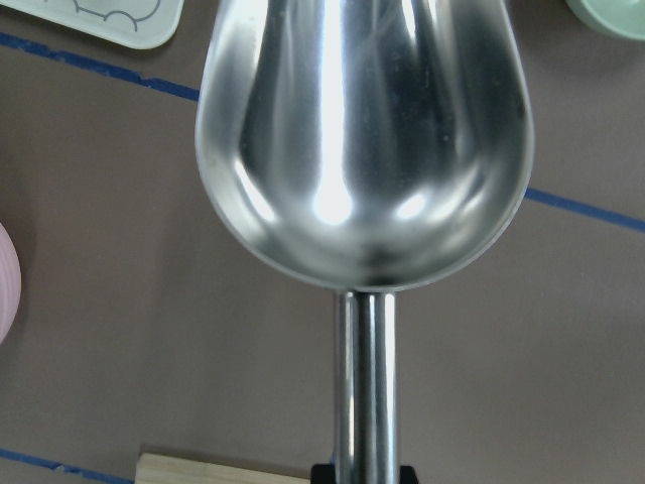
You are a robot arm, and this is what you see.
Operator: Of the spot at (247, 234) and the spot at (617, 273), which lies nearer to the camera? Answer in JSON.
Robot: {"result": "spot at (247, 234)"}
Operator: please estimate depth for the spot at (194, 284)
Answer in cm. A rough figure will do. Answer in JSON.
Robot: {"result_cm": 43}
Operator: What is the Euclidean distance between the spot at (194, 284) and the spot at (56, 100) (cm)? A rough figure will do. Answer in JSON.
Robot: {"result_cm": 20}
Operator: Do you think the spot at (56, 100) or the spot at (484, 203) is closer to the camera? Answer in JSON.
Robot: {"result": "spot at (484, 203)"}
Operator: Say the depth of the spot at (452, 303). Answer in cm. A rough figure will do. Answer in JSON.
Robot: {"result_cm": 44}
